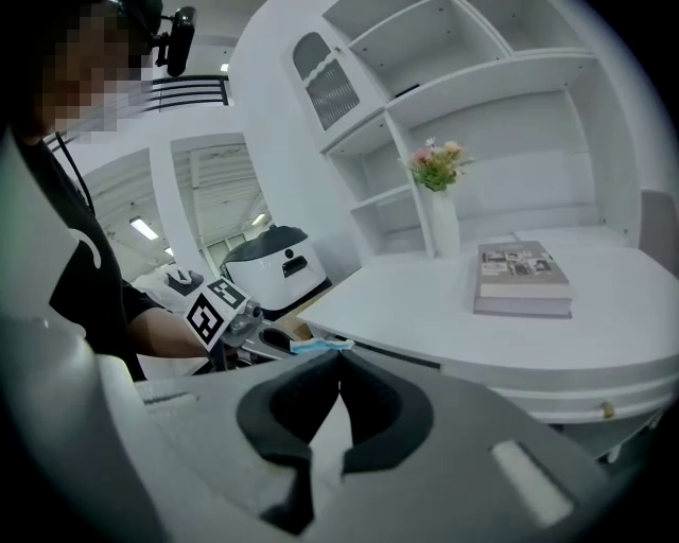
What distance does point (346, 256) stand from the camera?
3.672ft

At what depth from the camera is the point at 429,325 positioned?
25.5 cm

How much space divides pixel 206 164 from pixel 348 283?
283.7cm

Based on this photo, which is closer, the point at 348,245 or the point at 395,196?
the point at 395,196

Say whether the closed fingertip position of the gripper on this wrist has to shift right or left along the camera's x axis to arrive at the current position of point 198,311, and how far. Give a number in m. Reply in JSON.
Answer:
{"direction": "left", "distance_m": 0.178}

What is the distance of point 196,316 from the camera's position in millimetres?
165

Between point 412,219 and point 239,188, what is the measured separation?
147.90 inches

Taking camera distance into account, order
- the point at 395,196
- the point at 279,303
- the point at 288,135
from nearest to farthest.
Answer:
the point at 395,196 < the point at 279,303 < the point at 288,135

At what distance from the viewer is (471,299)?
0.260m

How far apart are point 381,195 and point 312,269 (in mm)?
626

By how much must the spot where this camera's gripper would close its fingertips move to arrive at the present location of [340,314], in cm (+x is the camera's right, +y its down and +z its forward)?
(0.5, 6.1, 29.7)

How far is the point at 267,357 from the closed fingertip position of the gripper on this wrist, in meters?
0.138

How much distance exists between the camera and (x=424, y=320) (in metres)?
0.270

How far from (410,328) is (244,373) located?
0.274 meters

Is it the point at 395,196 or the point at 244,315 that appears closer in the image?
the point at 244,315

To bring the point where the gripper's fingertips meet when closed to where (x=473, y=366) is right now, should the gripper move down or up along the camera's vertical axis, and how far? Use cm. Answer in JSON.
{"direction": "down", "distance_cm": 7.6}

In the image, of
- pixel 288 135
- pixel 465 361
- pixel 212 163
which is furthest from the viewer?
pixel 212 163

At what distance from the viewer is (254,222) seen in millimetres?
4587

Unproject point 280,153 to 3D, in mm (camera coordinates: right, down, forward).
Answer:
(-485, -945, 1078)

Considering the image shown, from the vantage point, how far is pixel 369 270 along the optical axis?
621 mm

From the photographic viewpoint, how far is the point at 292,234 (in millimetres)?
929

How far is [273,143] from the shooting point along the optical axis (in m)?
1.081

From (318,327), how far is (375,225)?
554 mm

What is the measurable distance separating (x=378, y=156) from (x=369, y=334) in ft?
2.530

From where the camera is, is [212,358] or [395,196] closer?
[212,358]

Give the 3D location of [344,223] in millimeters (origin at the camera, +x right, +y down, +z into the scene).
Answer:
(22, -302, 1005)

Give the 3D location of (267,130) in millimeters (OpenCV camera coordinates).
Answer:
(-628, -1202, 1049)
